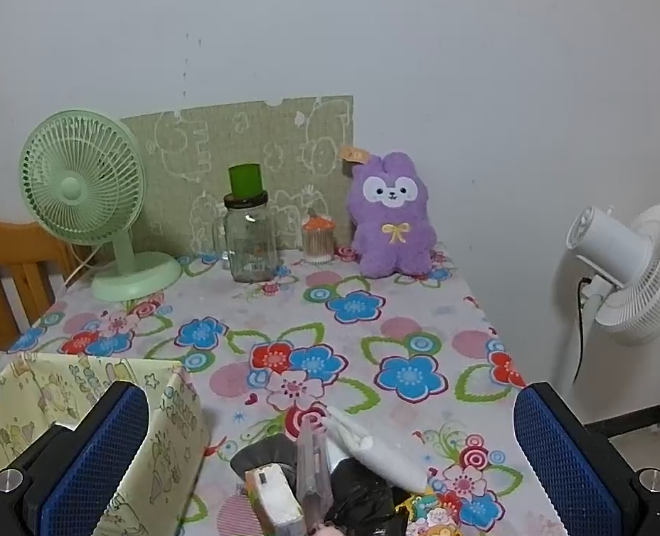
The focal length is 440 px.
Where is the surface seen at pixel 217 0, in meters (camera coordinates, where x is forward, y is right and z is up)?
(0.653, -0.199, 0.472)

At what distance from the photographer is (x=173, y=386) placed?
33.1cm

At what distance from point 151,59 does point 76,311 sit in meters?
0.468

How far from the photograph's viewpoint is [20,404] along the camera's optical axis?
1.129 ft

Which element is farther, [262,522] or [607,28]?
[607,28]

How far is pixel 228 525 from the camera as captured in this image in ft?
1.005

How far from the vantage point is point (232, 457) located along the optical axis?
0.345 metres

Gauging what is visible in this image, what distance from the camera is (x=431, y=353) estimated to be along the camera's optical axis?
51.1cm

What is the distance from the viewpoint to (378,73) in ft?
2.354

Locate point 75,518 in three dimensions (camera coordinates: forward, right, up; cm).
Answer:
(6.9, -5.3, -5.2)

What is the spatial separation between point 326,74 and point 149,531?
0.714 meters

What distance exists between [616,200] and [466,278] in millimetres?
395

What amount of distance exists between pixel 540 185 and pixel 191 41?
0.722m

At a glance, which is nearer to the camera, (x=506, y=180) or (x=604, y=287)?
(x=604, y=287)

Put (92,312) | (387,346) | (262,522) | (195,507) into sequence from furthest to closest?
(92,312) > (387,346) > (195,507) > (262,522)

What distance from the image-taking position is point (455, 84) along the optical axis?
2.375ft

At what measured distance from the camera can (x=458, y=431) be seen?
38.8 centimetres

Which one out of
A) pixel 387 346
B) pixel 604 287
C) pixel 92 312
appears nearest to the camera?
pixel 387 346

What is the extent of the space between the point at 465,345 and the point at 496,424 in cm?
14.1

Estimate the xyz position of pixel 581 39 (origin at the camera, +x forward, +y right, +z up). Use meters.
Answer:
(0.676, 0.497, 0.450)

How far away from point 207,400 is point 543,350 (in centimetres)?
82.9

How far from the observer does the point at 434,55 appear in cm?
70.3

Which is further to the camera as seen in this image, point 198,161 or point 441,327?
point 198,161
